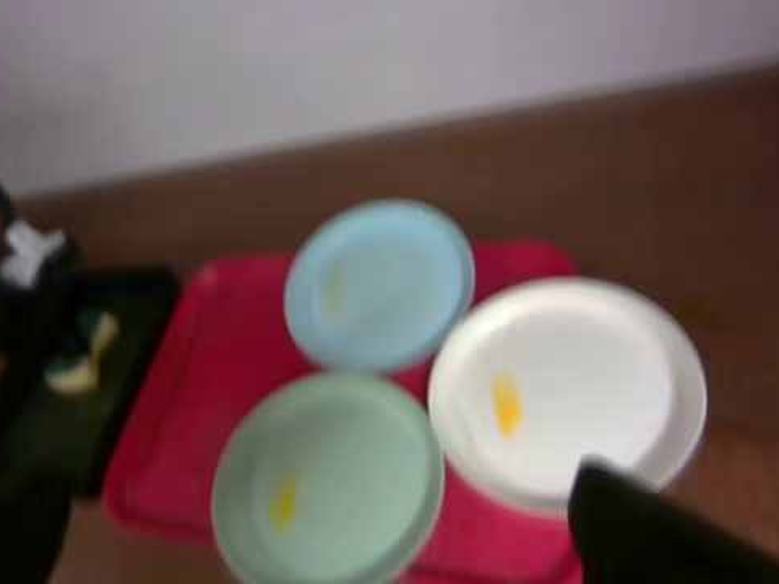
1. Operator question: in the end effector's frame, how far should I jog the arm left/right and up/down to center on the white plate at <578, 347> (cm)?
20.1 centimetres to the right and 13.9 centimetres down.
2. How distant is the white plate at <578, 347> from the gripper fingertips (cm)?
About 37.2 centimetres.
